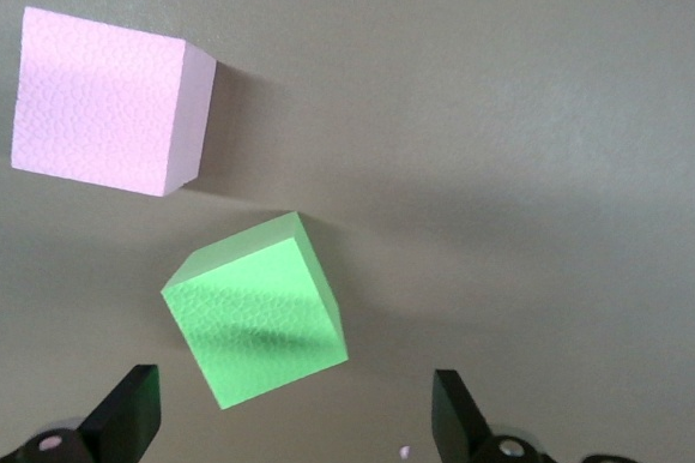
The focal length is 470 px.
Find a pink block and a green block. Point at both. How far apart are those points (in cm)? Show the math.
Pink block: pixel (107, 103), depth: about 17.3 cm
Green block: pixel (257, 308), depth: about 19.4 cm
Difference in the image plane: about 9.7 cm
Depth difference = 19.4 - 17.3 = 2.1 cm
Straight-line distance = sqrt(difference in the image plane^2 + depth difference^2) = sqrt(9.7^2 + 2.1^2) = 9.9 cm
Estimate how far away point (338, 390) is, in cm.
27.0
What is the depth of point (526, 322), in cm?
26.7
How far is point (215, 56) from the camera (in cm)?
23.1
